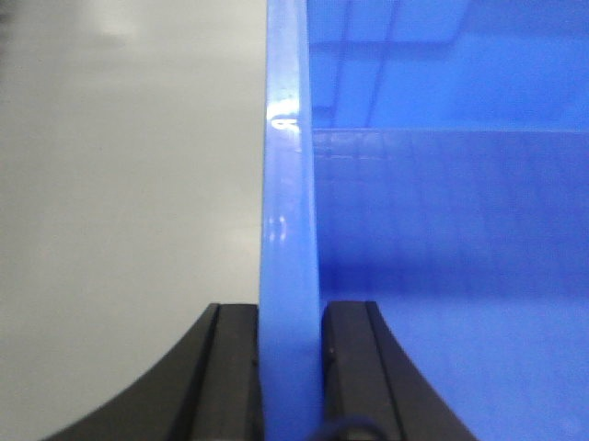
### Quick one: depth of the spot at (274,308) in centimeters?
10.8 cm

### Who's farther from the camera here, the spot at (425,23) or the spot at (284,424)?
the spot at (425,23)

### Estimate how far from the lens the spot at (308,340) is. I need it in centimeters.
10.2 cm

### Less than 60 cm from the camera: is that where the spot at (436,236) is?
yes

